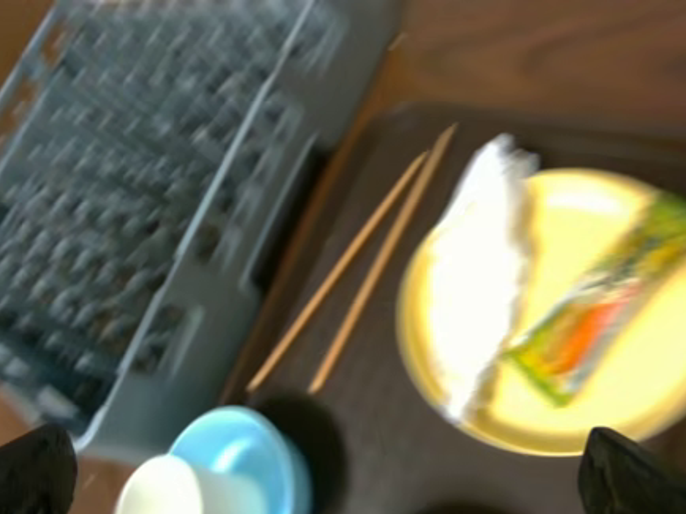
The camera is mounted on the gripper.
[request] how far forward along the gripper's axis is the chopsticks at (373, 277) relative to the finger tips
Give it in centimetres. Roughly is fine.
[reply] 30 centimetres
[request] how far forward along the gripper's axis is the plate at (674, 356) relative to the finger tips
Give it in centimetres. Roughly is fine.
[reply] 17 centimetres
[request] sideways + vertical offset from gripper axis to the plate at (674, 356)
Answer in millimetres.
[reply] Right: 198 millimetres, down: 86 millimetres
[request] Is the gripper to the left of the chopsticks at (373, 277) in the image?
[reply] Yes
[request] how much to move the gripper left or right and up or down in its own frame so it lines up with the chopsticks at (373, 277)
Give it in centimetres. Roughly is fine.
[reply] Right: 4 centimetres, down: 9 centimetres
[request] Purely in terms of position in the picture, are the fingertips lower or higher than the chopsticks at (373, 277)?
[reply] Lower
